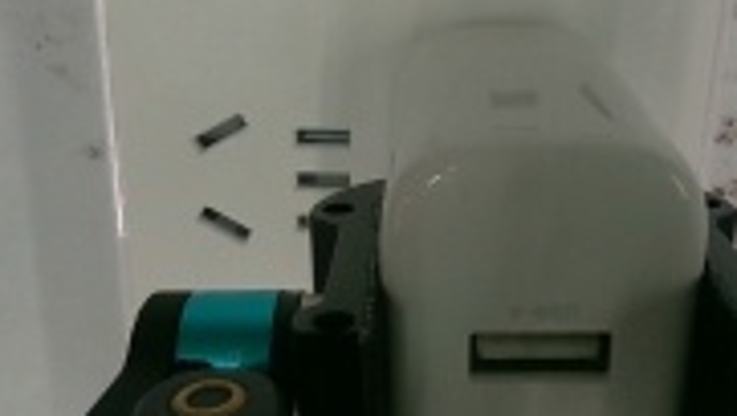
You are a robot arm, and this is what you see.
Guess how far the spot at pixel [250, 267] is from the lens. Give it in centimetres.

13.1 centimetres

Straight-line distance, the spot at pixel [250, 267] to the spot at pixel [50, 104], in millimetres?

50 millimetres

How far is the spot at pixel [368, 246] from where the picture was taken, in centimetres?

9.1 centimetres

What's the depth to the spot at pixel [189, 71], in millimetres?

122 millimetres

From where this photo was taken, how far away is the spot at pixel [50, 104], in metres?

0.153 metres

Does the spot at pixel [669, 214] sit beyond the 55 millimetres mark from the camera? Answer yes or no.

yes

